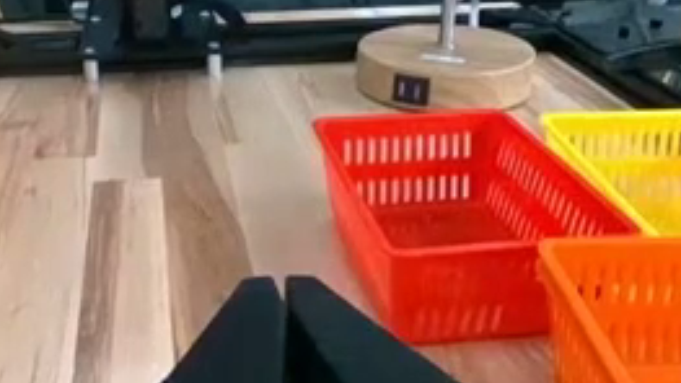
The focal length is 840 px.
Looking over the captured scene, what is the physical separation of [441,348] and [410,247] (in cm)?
9.1

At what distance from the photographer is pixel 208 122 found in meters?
0.62

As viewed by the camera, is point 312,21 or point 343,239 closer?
point 343,239

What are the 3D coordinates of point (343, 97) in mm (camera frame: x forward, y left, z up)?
(680, 0, 75)

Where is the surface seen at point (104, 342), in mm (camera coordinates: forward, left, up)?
(375, 108, -69)

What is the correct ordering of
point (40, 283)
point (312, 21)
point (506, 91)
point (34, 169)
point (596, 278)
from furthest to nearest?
point (312, 21) > point (506, 91) > point (34, 169) > point (40, 283) > point (596, 278)

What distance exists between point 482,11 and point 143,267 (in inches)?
20.58

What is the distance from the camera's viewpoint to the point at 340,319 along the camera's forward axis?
93 millimetres

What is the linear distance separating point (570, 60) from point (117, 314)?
52.5 centimetres

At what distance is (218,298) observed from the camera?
41.3 cm

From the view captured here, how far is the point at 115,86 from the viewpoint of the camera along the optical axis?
685 mm

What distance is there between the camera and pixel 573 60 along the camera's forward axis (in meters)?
0.78

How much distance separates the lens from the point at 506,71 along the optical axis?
25.79 inches

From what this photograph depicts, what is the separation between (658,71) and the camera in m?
0.70

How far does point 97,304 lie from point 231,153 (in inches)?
7.68

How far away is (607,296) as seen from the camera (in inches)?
14.25

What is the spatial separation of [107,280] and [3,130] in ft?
0.75

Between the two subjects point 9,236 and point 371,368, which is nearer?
point 371,368

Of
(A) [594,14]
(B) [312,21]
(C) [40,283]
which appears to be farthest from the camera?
(A) [594,14]

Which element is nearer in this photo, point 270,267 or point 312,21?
point 270,267

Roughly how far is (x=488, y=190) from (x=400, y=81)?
16.9cm

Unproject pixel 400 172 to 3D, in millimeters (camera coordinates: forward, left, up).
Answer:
(501, -32, 11)

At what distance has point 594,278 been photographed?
0.36 metres
